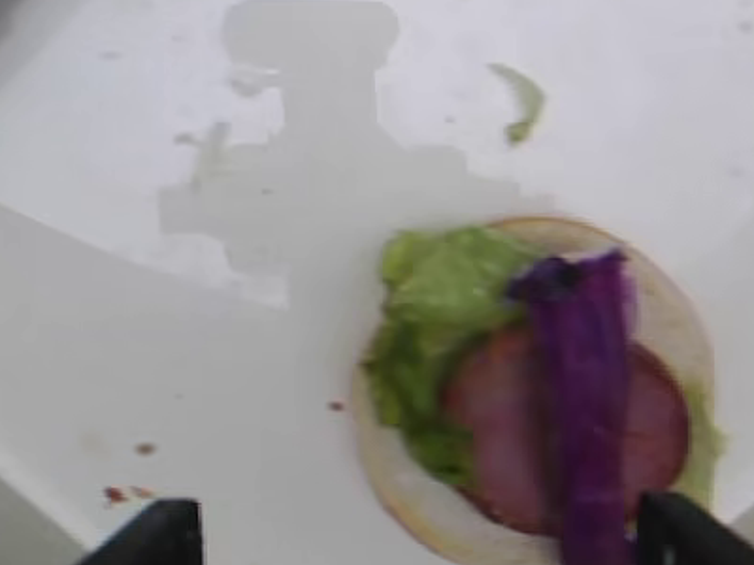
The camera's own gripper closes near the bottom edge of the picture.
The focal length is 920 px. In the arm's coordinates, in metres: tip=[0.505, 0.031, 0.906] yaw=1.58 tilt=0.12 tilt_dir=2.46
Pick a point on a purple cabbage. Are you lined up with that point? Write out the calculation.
Purple cabbage: at (577, 300)
Spot straight below the gripper: (388, 387)
Error right in the image ≈ 0.039 m
Error up in the image ≈ 0.018 m
Image right, in the arm's axes = (cos(yaw), sin(yaw)) = (cos(1.58), sin(1.58)) = (-0.009, 1.000)
Image up, in the arm's axes = (-sin(yaw), cos(yaw)) = (-1.000, -0.009)
Move = error right × image right + error up × image up = 0.039 × (-0.009, 1.000) + 0.018 × (-1.000, -0.009) = (-0.018, 0.039) m
Target = tip + move = (0.505, 0.031) + (-0.018, 0.039) = (0.487, 0.070) m
Length of the move = √((-0.018)² + 0.039²) = 0.043 m
Lined up (within 0.02 m)? 0.043 ≥ 0.02, so no
